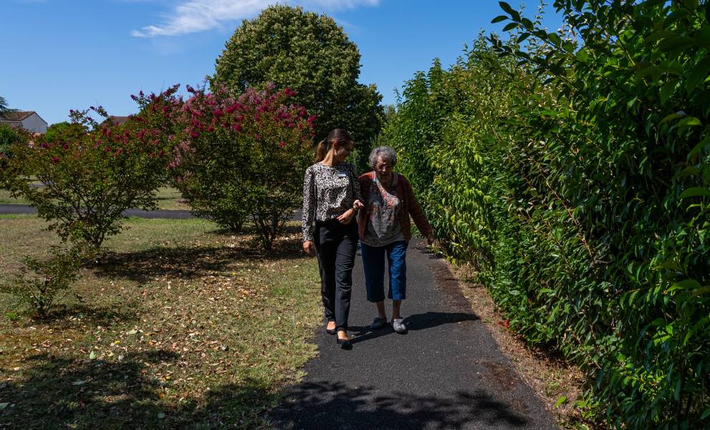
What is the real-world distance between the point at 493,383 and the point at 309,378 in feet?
4.87

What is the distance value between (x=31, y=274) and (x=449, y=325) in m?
6.92

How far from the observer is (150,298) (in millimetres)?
7410

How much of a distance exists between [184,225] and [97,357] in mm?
11502

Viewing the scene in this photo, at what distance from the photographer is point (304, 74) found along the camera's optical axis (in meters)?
31.5

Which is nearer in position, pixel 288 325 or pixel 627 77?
pixel 627 77

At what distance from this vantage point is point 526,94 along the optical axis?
13.7 ft

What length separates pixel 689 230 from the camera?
2.06m

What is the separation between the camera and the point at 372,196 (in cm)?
564

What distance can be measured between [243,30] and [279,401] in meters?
32.6

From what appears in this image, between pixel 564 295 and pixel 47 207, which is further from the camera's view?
pixel 47 207

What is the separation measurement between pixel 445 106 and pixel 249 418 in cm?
716

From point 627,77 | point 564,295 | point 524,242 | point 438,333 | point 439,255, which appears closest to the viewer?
point 627,77

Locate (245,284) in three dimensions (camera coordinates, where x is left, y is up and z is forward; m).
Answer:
(1.66, -1.06, 8.39)

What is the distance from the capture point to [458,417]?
3803 millimetres

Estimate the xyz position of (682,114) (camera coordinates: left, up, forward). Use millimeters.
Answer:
(-951, 292, 1607)

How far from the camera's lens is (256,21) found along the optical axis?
33.4 meters

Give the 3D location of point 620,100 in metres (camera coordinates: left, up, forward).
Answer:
(-1.05, 0.45, 2.20)

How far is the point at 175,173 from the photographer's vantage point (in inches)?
404

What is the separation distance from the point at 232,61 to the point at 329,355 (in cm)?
3083

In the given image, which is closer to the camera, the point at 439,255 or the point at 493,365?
the point at 493,365

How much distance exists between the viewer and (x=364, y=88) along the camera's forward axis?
34.7 metres

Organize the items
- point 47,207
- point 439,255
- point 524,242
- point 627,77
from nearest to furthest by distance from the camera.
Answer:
point 627,77
point 524,242
point 47,207
point 439,255
